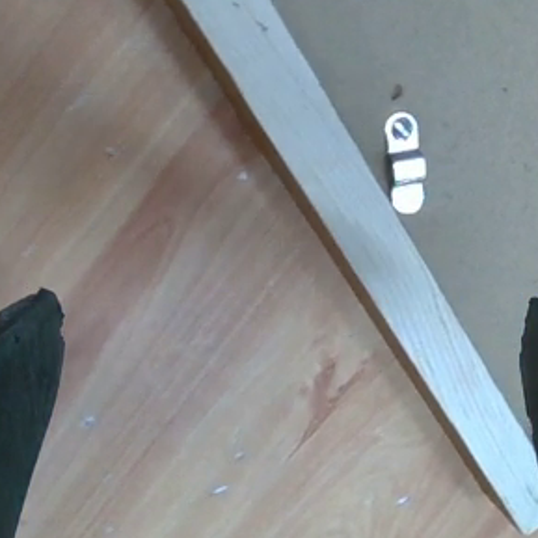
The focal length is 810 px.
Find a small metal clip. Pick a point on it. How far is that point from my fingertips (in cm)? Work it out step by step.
Where the fingertips would meet: pixel (288, 316), depth ≈ 14.9 cm
Small metal clip: pixel (404, 159), depth ≈ 18.3 cm
Ahead = object depth − fingertip depth = 18.3 − 14.9 = 3.4 cm
Right of the fingertips ≈ 2.6 cm
Down from the fingertips ≈ -3.2 cm
Total distance = √(ahead² + right² + down²) = √(3.4² + 2.6² + (-3.2)²) = 5.3 cm
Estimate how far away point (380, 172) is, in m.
0.183
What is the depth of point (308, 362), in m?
0.205
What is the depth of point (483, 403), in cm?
20.0
